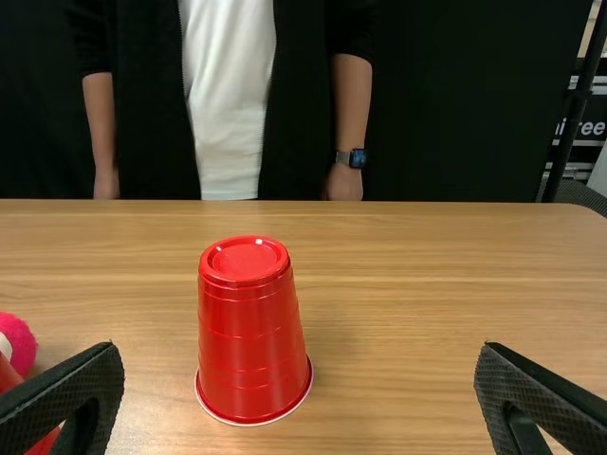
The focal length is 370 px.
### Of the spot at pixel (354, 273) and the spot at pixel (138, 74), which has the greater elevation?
the spot at pixel (138, 74)

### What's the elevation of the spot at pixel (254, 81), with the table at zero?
~187 millimeters

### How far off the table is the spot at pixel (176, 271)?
~0 millimeters

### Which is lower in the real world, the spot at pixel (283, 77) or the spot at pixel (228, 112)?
the spot at pixel (228, 112)

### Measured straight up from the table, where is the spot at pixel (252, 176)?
~26 millimeters

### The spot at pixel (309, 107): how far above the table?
~143 millimeters

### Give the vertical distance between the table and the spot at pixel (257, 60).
~220 millimeters

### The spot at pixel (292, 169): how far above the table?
~38 millimeters

